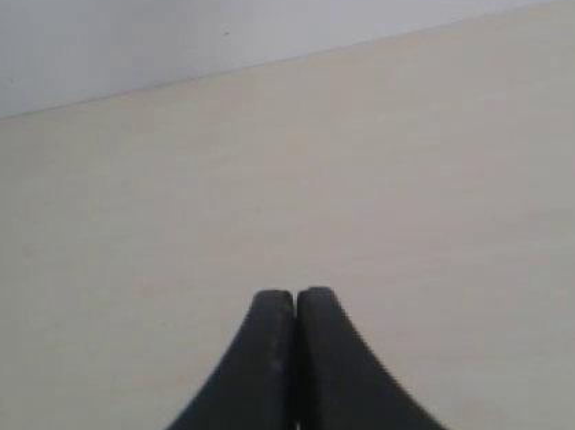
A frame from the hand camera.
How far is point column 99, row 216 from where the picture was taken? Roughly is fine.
I'd estimate 56 centimetres.

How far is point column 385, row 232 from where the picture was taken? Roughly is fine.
I'd estimate 46 centimetres.

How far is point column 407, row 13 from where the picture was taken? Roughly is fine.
I'd estimate 72 centimetres.

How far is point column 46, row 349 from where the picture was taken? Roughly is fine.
I'd estimate 45 centimetres.

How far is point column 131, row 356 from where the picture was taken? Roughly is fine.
I'd estimate 43 centimetres.

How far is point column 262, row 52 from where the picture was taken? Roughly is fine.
I'd estimate 75 centimetres.

